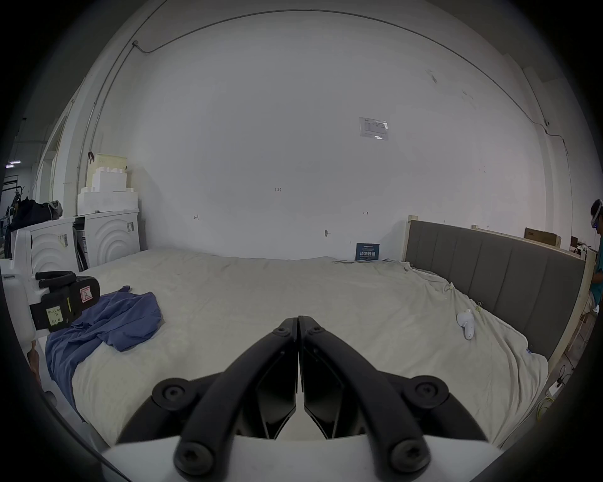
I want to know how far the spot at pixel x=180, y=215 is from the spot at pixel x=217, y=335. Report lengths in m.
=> 1.182
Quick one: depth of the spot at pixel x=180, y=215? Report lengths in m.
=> 1.202
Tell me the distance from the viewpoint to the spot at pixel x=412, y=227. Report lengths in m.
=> 1.045
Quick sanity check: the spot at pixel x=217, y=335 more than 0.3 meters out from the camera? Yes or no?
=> Yes.
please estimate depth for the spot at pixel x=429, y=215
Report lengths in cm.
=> 116.3
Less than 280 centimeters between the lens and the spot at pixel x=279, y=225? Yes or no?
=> Yes.
